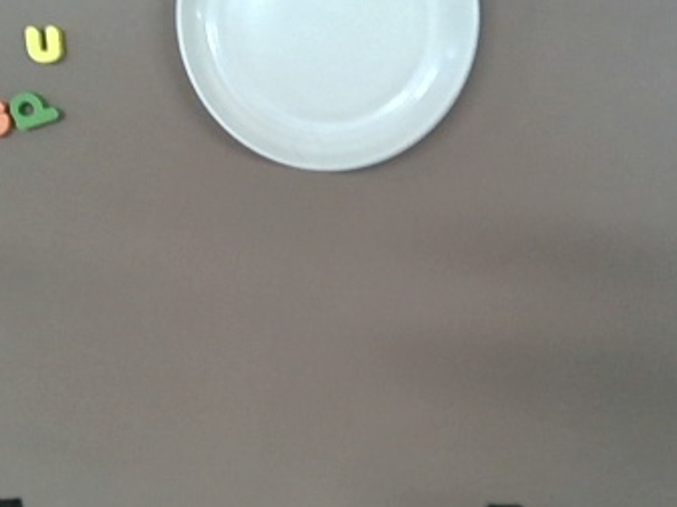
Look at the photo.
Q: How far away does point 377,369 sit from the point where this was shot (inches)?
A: Somewhere near 23.7 inches.
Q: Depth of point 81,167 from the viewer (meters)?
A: About 0.563 meters from the camera.
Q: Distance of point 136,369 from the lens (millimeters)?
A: Its depth is about 605 millimeters.
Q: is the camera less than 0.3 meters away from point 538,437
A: no
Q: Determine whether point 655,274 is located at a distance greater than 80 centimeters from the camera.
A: no
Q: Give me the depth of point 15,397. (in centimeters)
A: 61.4 centimeters from the camera.
